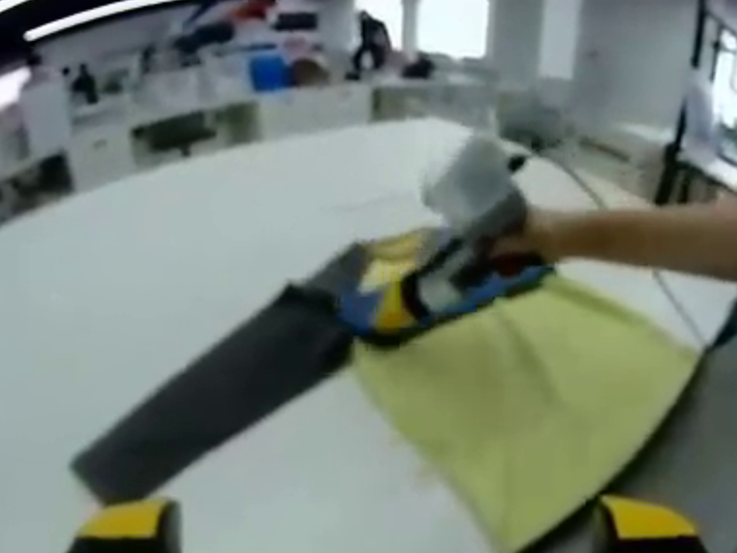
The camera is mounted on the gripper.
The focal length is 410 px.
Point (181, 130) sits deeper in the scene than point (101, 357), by 254 cm.
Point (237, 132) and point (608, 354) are 289 cm apart.
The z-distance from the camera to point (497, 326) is 45 cm.
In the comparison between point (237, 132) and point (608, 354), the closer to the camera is point (608, 354).
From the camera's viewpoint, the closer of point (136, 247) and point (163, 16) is point (136, 247).
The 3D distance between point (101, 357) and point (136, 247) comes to 28 cm.
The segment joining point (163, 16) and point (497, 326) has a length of 688 cm.
